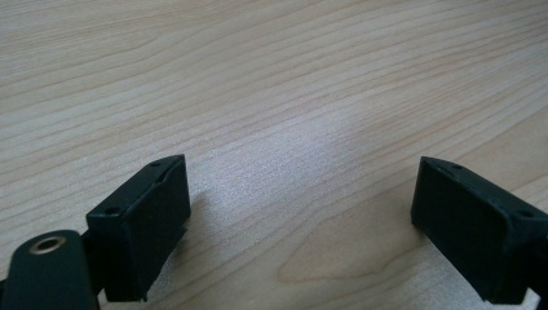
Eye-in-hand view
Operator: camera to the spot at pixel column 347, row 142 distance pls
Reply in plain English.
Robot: Approximately 11.7cm.
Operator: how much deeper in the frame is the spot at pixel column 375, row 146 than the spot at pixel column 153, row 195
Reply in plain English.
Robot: About 4.8cm further away.
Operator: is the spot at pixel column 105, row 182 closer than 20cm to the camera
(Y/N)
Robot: Y.
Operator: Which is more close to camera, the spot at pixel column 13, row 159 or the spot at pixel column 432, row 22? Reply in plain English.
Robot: Closer: the spot at pixel column 13, row 159
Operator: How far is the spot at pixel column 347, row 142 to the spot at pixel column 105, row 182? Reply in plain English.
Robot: roughly 9.8cm
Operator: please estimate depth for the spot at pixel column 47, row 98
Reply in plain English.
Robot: I'd say 12.8cm.
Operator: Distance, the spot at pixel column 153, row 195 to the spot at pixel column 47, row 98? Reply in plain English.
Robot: Close to 10.2cm.
